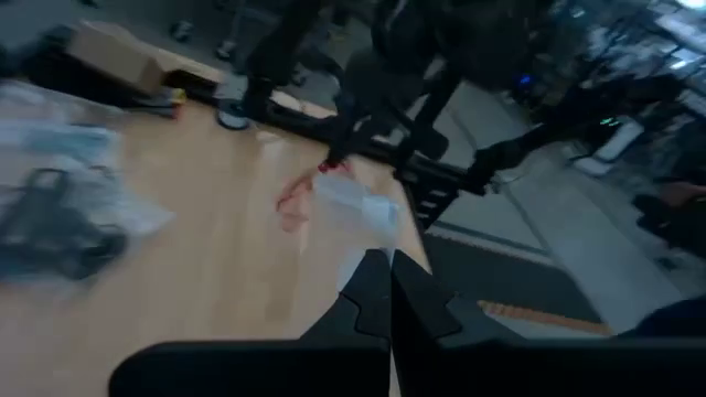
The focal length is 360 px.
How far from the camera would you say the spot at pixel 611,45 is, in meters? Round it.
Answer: Approximately 4.65 m.
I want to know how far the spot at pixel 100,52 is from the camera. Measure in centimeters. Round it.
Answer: Approximately 54 cm.
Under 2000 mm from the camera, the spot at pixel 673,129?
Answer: Nope.
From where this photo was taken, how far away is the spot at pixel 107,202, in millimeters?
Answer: Approximately 450 mm.
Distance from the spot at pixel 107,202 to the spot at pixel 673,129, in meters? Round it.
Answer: Approximately 5.74 m.
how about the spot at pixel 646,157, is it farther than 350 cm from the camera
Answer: Yep.
